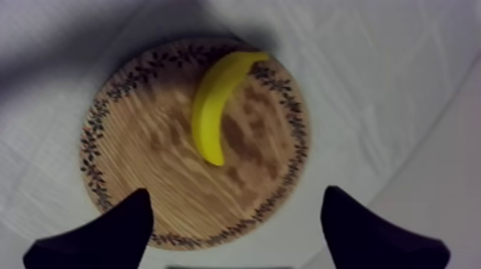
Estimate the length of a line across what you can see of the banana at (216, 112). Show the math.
Real size ≈ 12.0 cm
Edge pixels: (199, 152), (243, 51)
Size in pixels = √((243 - 199)² + (152 - 51)²) = 110 px
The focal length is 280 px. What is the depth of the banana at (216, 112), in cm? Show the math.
Depth = focal length × real size / size in pixels = 280 × 12.0 / 110 = 30.5 cm
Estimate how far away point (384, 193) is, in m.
0.523
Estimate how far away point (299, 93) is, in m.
0.342
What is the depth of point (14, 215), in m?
0.271
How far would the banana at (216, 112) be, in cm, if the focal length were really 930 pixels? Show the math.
Depth = focal length × real size / size in pixels = 930 × 12.0 / 110 = 101.5 cm
